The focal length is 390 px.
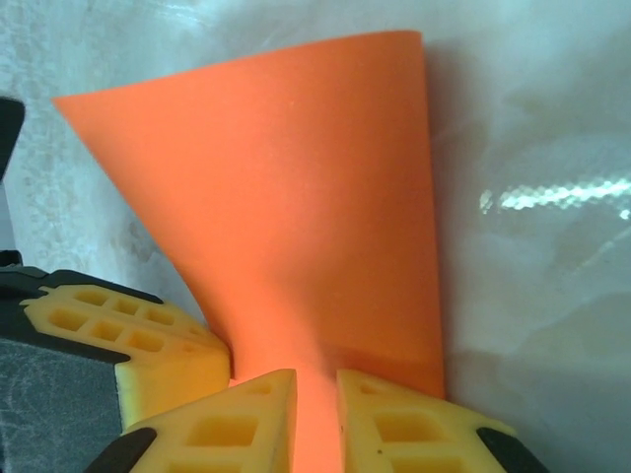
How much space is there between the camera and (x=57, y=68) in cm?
24.6

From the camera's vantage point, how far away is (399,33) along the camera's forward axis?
64mm

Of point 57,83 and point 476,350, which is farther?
point 57,83

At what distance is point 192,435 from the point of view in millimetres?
64

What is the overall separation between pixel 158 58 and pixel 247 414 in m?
0.132

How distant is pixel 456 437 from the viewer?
0.199 feet

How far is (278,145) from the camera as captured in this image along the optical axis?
0.273 ft

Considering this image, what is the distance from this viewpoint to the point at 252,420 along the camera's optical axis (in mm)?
69

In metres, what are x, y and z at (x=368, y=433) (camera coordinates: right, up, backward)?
(0.008, -0.031, -0.062)

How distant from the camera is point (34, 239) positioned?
0.411 meters

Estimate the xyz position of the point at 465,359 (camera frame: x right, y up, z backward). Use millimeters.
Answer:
(28, -22, -71)

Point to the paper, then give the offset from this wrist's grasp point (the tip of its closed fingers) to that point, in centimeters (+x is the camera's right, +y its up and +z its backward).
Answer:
[296,177], offset (-0.5, 4.9, 1.0)

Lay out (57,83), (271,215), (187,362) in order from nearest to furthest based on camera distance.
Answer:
1. (271,215)
2. (187,362)
3. (57,83)

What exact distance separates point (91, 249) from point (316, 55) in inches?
9.14

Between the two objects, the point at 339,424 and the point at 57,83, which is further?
the point at 57,83

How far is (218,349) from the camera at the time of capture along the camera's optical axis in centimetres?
12.8
